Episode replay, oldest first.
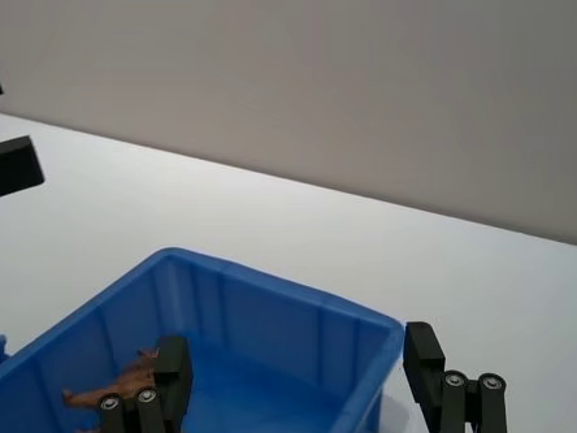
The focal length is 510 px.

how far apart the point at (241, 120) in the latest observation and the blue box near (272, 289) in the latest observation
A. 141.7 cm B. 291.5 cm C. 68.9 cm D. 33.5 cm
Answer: D
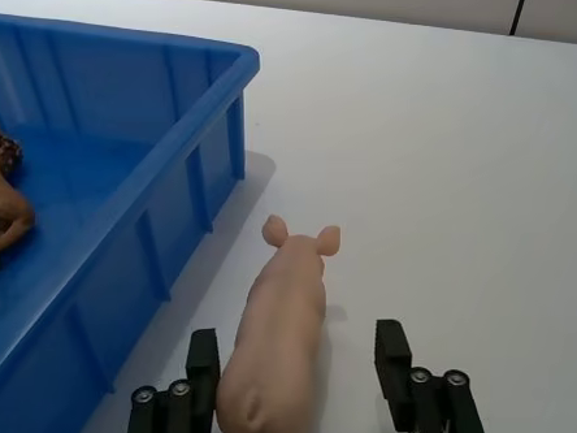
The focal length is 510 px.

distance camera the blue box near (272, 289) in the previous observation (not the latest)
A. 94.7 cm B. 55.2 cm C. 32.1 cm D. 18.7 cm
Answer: C
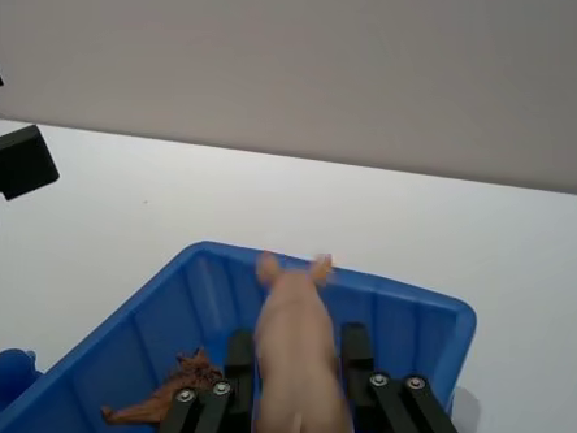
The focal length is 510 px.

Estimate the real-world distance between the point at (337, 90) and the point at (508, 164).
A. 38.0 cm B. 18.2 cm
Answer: B
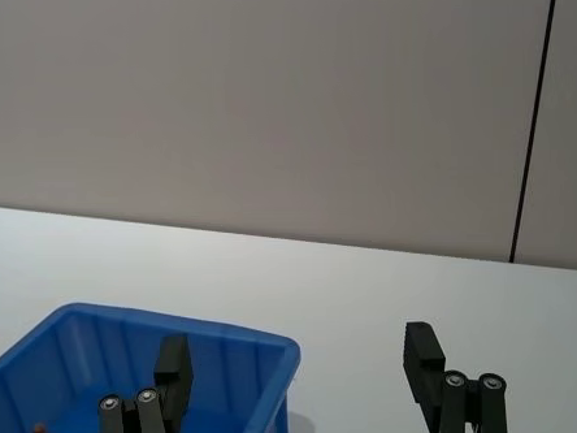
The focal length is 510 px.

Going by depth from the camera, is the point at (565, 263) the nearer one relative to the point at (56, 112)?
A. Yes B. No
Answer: A
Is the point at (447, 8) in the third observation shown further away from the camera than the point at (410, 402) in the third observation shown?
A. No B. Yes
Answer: B
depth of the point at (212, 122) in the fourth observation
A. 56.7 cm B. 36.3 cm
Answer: A
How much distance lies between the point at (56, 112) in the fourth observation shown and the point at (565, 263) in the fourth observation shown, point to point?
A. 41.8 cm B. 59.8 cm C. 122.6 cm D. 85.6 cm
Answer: B
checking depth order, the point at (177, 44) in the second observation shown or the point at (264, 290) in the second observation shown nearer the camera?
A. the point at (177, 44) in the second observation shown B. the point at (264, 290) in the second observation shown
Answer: B
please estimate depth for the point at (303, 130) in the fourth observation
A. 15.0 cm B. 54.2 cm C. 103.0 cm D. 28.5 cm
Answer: B
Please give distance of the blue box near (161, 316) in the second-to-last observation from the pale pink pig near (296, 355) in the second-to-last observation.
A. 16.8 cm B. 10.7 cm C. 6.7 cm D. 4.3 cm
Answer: A
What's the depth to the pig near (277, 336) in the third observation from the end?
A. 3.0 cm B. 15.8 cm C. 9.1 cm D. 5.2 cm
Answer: B
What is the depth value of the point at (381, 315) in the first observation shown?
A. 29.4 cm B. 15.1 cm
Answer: A
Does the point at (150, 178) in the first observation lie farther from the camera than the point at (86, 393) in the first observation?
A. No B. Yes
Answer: B
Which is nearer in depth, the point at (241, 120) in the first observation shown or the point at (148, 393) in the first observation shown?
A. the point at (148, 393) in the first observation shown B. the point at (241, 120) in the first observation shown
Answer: A
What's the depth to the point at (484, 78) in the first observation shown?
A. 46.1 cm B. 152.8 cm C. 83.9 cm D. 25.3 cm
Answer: A
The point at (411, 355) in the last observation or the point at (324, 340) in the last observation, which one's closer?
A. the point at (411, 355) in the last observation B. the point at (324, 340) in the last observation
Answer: A
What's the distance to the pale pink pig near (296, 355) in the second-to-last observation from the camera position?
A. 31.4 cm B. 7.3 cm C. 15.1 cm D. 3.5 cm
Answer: C
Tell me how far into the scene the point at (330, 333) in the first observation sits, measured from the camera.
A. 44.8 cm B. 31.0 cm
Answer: B
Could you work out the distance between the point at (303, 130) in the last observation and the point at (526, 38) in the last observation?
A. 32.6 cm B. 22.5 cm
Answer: B
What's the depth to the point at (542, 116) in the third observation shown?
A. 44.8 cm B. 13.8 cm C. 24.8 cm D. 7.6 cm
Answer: A
